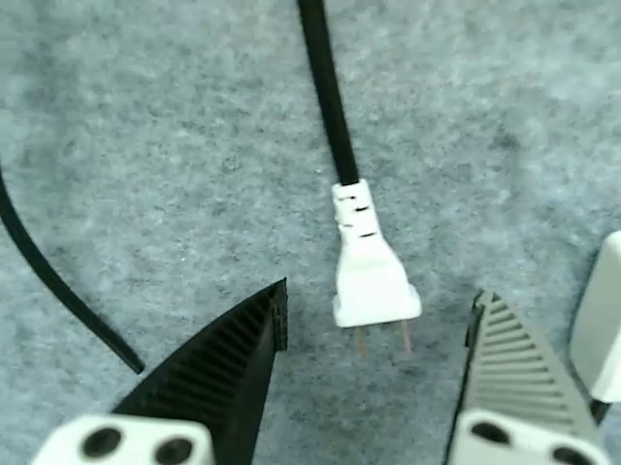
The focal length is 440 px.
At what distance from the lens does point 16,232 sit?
120mm

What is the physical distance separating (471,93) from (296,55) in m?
0.042

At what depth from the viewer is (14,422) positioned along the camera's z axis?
162mm

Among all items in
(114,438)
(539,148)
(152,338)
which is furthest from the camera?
(152,338)

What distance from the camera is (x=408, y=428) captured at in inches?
6.23

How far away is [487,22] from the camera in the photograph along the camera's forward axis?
0.320 feet

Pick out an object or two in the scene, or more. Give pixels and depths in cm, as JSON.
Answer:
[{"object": "white two-prong plug", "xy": [372, 275], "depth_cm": 12.0}]

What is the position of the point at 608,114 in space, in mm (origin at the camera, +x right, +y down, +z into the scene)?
(72, -29, 106)

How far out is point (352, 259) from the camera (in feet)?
0.389

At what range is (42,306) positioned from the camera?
0.448 feet

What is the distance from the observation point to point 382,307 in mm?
123

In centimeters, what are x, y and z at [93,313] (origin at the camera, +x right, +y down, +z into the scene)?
(-6.7, 2.5, 13.7)

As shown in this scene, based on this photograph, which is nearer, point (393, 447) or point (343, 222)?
point (343, 222)

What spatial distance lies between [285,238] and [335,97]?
4.1cm

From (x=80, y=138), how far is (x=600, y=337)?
0.482ft

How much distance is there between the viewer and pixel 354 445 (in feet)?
0.537

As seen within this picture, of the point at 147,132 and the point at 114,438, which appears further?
the point at 147,132
